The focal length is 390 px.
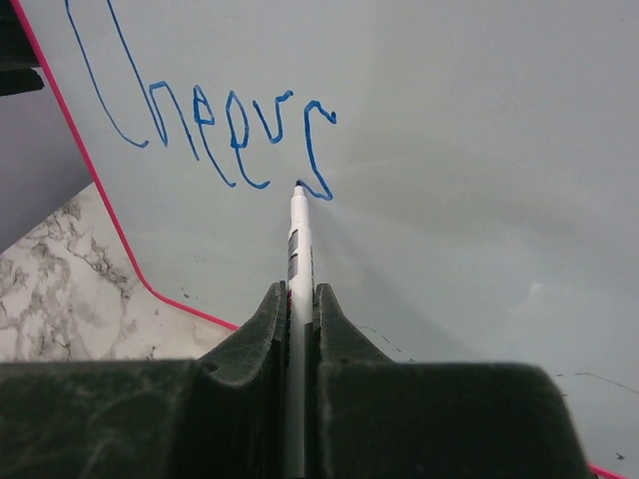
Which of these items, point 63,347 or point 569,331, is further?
point 63,347

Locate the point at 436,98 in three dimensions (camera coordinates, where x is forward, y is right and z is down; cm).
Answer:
(16.0, 4.7, -5.9)

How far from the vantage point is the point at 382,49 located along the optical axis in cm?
15.8

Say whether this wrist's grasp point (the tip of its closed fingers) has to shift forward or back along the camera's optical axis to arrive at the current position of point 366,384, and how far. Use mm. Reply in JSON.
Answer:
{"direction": "back", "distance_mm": 115}

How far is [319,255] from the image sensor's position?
0.739ft

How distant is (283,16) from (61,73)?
146mm

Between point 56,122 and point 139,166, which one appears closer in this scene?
point 139,166

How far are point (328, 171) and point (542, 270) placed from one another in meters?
0.114

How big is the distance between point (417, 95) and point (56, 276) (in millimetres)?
411

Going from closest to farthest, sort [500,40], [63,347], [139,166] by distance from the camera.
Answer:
[500,40] → [139,166] → [63,347]

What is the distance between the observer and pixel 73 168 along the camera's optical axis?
49.3cm

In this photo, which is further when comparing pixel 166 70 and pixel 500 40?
pixel 166 70

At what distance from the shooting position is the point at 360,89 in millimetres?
170

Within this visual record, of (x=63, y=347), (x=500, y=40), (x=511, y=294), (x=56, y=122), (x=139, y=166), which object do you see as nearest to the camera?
(x=500, y=40)

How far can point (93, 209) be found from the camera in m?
0.443

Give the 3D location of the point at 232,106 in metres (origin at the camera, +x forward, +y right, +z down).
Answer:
(0.198, -0.046, -0.069)

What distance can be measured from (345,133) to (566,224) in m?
0.106

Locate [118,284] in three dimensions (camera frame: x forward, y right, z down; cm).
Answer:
(37.8, -19.9, 4.1)

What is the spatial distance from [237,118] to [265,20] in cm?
5.5

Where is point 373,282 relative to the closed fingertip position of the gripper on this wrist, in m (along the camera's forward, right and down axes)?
(0.080, 0.036, 0.004)

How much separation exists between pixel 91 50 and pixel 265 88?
97 mm

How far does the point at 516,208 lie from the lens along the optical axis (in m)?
0.173

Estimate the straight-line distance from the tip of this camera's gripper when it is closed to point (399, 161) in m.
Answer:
0.078

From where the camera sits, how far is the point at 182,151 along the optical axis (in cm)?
22.1

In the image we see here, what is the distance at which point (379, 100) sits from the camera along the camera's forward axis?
16.9cm

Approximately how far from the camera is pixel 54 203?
49.8 centimetres

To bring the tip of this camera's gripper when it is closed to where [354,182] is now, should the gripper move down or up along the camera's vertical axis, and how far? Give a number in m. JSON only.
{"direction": "up", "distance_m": 0.050}
